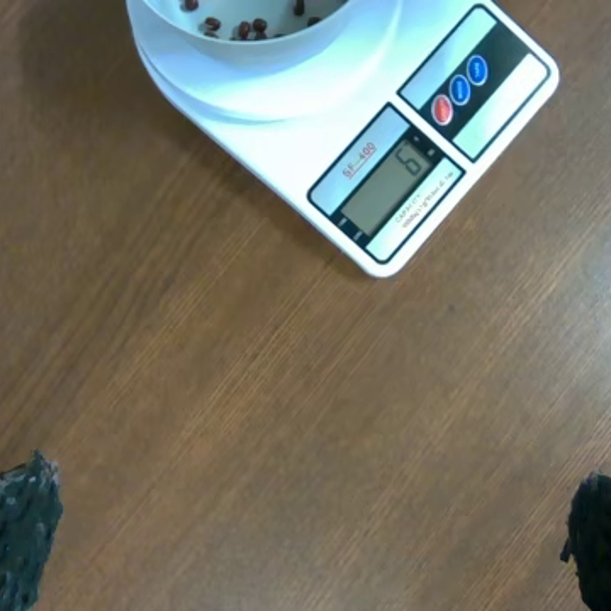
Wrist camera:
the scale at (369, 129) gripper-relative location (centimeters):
2 right, 3 up, 23 forward
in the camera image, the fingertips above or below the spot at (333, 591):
above
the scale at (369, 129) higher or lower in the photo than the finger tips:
higher
